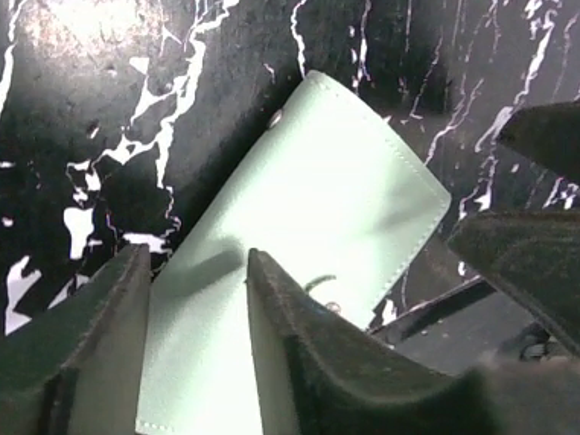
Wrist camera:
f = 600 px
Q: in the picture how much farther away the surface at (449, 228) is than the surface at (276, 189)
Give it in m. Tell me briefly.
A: That's about 0.089 m.
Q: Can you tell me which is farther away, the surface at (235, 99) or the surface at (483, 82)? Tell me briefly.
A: It's the surface at (483, 82).
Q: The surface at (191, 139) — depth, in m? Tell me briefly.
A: It's 0.147 m away.
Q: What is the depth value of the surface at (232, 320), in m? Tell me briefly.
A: That's 0.160 m.
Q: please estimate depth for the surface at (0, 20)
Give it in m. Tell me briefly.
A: That's 0.106 m.
